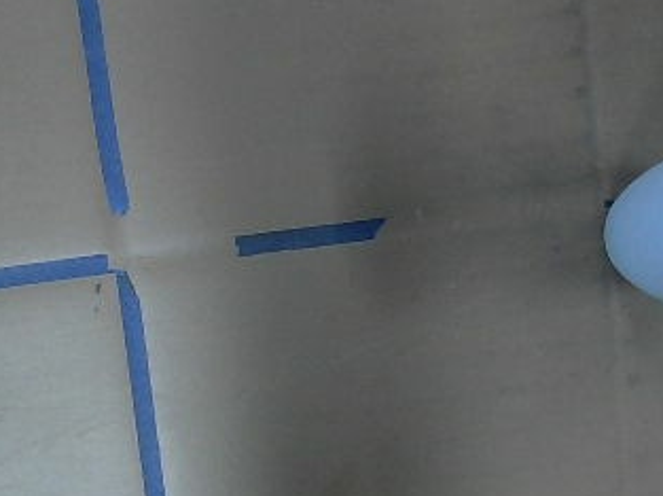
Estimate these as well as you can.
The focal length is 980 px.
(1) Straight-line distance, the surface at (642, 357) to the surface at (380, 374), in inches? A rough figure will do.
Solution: My estimate is 5 in.
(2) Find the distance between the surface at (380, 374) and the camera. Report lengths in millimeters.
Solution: The camera is 491 mm from the surface at (380, 374).
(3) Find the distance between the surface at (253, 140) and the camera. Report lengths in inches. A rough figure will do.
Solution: Estimated at 19 in.
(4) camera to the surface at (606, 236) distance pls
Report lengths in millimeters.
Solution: The camera is 492 mm from the surface at (606, 236).
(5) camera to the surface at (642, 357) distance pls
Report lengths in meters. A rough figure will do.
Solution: 0.50 m from the camera.
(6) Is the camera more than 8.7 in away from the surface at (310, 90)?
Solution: yes
